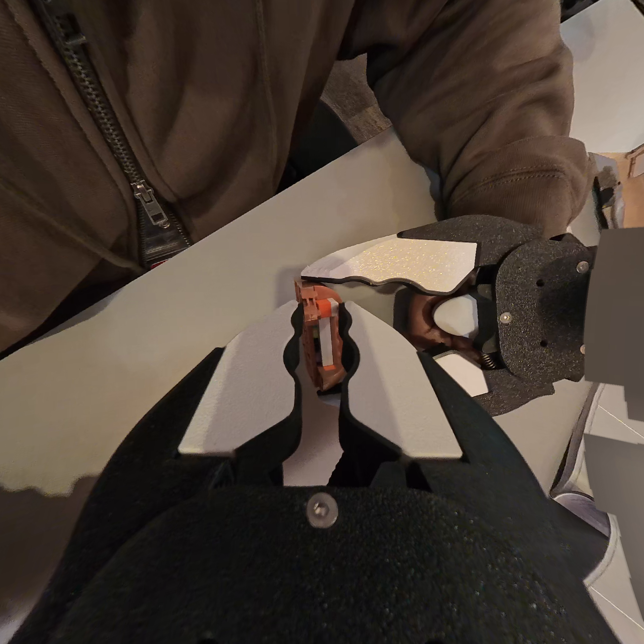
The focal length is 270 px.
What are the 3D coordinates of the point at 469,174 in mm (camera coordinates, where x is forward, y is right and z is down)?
(229, 125, -125)

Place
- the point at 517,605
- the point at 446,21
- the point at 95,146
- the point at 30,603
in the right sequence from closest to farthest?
1. the point at 517,605
2. the point at 95,146
3. the point at 30,603
4. the point at 446,21

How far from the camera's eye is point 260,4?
0.471 ft

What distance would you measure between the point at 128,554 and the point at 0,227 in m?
0.15

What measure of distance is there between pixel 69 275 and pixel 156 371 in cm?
8.7

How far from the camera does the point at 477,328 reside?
159 mm

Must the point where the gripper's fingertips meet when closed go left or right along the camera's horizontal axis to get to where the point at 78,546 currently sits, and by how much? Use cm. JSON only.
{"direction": "left", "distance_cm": 4.2}

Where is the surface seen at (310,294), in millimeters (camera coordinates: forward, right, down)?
(141, -6, -14)

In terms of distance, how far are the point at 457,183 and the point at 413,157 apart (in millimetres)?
60

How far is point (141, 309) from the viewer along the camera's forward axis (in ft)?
0.71

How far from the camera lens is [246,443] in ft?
0.21

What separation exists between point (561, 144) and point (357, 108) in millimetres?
1334

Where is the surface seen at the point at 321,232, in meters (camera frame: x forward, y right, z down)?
(0.250, 0.000, -0.083)

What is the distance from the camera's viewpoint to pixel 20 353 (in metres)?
0.20

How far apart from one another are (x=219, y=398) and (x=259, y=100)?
0.20m

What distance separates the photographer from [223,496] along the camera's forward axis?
0.05 meters

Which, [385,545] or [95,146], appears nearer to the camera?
[385,545]

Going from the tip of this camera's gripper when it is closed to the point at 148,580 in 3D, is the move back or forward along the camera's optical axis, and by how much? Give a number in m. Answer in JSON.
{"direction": "back", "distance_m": 0.103}

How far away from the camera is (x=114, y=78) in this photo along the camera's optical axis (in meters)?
0.12

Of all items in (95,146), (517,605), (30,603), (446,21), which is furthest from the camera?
(446,21)

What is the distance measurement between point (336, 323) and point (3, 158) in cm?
15.6

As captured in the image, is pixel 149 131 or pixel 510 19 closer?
pixel 149 131

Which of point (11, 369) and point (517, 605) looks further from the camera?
point (11, 369)

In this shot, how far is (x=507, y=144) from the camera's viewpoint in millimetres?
212

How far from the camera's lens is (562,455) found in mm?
257

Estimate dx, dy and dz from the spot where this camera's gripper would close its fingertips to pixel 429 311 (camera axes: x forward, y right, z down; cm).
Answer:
(4.9, 7.7, 0.1)

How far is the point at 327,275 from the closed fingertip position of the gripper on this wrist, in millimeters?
17
